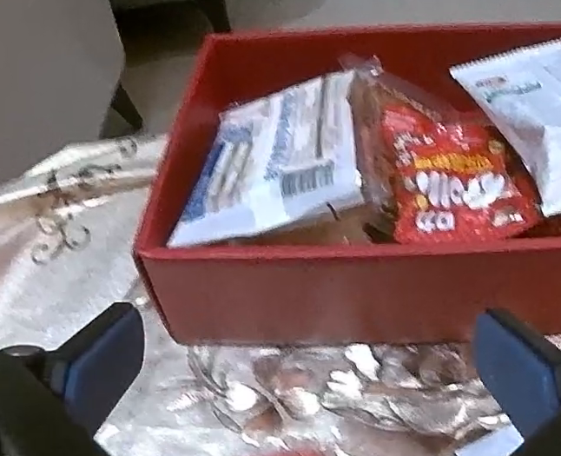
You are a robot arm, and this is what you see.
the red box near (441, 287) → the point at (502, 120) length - 0.10 m.
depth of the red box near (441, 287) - 0.27 m.
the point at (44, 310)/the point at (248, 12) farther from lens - The point at (248, 12).
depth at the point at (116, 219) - 0.38 m.
